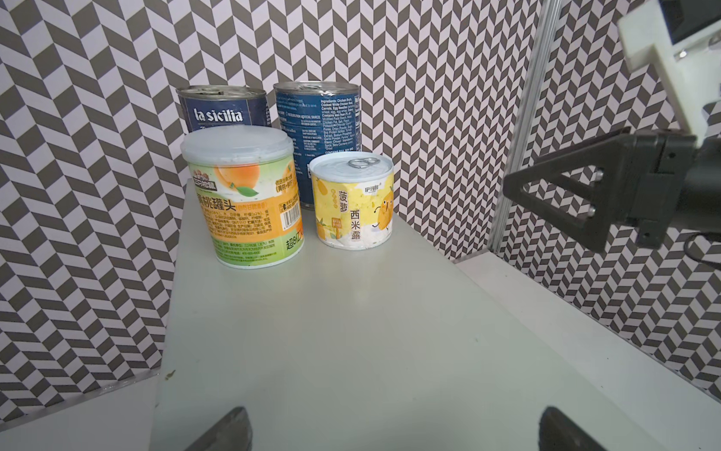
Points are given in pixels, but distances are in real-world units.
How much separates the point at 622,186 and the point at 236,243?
0.865 ft

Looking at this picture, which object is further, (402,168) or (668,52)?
(402,168)

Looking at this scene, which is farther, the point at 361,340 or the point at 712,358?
the point at 712,358

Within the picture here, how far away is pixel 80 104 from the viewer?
43.5 centimetres

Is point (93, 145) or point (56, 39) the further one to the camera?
point (93, 145)

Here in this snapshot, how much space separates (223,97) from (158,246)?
1.213ft

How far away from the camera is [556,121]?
2.386 feet

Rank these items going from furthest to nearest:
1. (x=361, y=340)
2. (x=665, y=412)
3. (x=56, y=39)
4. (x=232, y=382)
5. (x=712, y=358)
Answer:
(x=712, y=358) → (x=665, y=412) → (x=56, y=39) → (x=361, y=340) → (x=232, y=382)

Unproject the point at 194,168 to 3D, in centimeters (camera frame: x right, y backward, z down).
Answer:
(-11.2, -21.7, -3.5)

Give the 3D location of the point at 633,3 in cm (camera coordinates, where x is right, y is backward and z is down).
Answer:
(54.4, -56.8, -41.6)

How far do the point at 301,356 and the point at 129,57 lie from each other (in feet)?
1.54

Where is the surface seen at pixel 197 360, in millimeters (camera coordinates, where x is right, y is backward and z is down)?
(-91, -166, 73)

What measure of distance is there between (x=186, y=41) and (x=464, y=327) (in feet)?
1.67

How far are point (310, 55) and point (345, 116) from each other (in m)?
0.28

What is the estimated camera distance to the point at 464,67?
663 mm

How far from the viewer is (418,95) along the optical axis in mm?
639

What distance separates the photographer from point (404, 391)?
0.472 ft

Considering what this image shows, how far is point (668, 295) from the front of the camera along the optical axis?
56.3 centimetres

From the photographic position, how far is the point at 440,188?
765 millimetres

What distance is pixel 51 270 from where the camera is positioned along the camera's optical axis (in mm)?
480

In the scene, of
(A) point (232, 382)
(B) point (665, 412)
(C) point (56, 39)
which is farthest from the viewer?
(B) point (665, 412)

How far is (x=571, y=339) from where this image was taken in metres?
0.60

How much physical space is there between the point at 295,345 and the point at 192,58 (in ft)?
1.49
